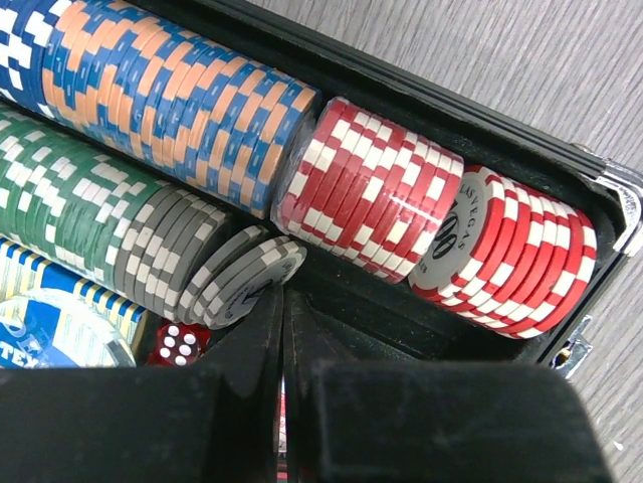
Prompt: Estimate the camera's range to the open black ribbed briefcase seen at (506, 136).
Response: approx. 10.9 cm

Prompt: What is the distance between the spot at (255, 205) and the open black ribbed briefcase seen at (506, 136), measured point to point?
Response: approx. 6.5 cm

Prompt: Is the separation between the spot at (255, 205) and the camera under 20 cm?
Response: yes

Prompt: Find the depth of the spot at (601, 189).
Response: approx. 11.1 cm

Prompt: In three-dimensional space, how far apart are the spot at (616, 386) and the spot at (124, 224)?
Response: approx. 17.8 cm

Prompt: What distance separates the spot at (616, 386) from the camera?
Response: approx. 16.4 cm

